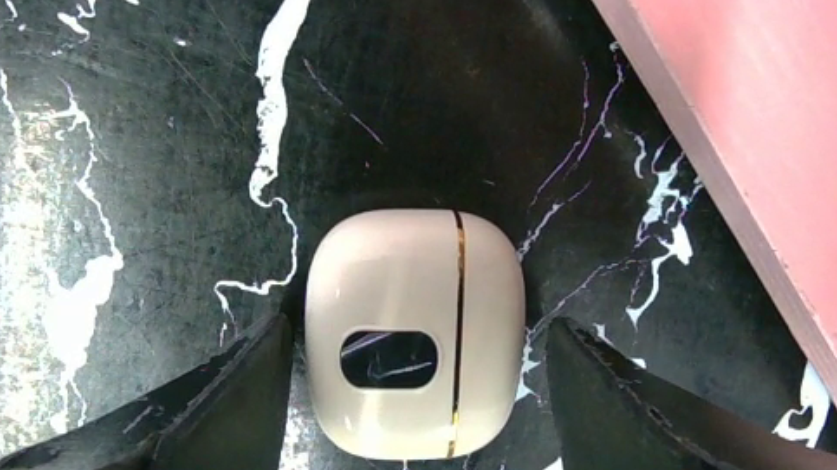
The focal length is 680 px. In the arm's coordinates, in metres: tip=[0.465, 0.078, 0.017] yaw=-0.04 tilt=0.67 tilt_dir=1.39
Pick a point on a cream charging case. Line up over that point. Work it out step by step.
Cream charging case: pixel (415, 292)
Spot straight below the gripper: (416, 328)
Gap right in the picture ≈ -0.003 m
Gap up in the picture ≈ 0.014 m
Picture right, in the arm's axes = (cos(yaw), sin(yaw)) = (cos(-0.04), sin(-0.04)) = (0.999, -0.040)
Picture up, in the arm's axes = (-sin(yaw), cos(yaw)) = (0.040, 0.999)
Move = gap right · picture right + gap up · picture up = -0.003 · (0.999, -0.040) + 0.014 · (0.040, 0.999) = (-0.002, 0.014) m
Target = tip + move = (0.465, 0.078) + (-0.002, 0.014) = (0.463, 0.092) m
Distance to move = √((-0.002)² + 0.014²) = 0.014 m
Already lined up (within 0.02 m)? 0.014 < 0.02, so yes
